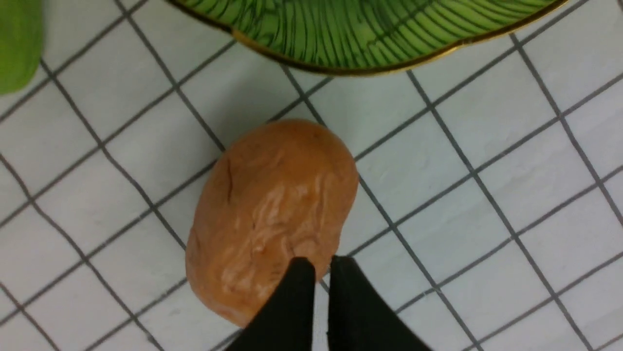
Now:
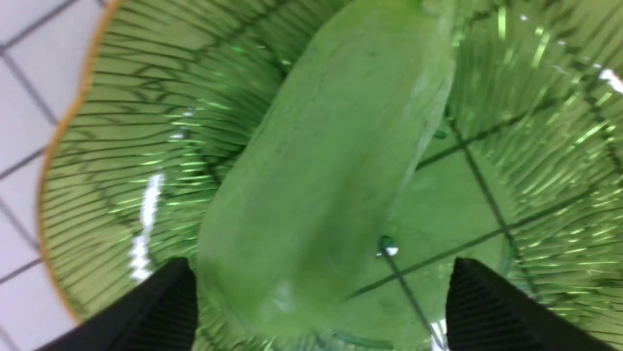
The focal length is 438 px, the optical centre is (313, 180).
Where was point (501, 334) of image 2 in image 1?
on the gripper
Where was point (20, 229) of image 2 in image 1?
out of view
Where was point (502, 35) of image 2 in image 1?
out of view
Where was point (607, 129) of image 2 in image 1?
out of view
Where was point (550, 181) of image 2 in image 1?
out of view
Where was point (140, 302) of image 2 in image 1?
on the gripper
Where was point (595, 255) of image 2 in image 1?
out of view
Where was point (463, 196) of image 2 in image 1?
out of view
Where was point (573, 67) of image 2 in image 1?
out of view
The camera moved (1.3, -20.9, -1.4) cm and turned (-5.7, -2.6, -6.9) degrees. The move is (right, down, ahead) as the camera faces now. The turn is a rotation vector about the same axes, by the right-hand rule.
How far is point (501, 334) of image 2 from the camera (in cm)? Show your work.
Same point in image 1: it moves with the camera, so can't triangulate
Estimated depth: about 8.9 cm
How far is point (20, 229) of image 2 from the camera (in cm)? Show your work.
Same point in image 1: out of view, so can't triangulate
Estimated depth: about 20.1 cm
